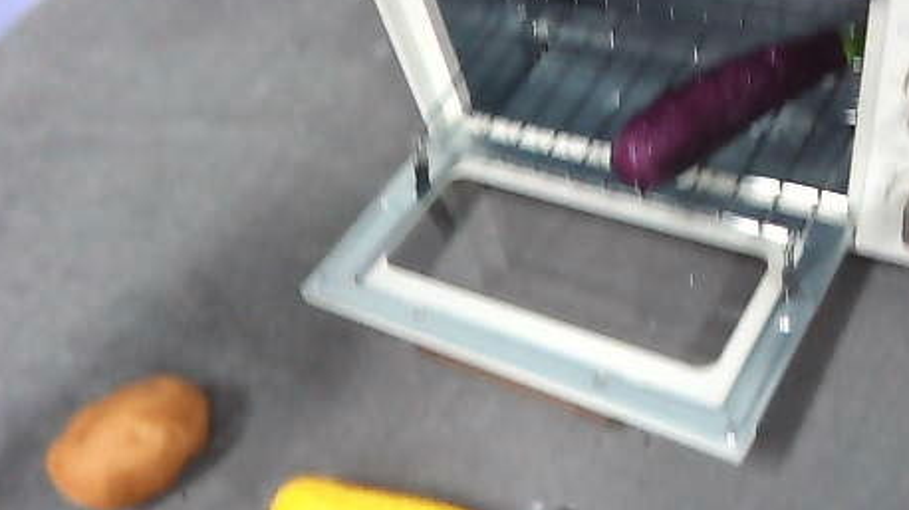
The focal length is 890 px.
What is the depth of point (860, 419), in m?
0.479
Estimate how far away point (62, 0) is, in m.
0.871
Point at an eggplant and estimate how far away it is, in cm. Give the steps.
Position in the image: (703, 112)
Edge pixels: (706, 70), (744, 128)
Apparent size = √((744 - 706)² + (128 - 70)²) = 69 px
Physical size ≈ 3.6 cm
Depth = focal length × physical size / apparent size = 890 × 3.6 / 69 = 46.4 cm
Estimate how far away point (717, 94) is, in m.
0.460
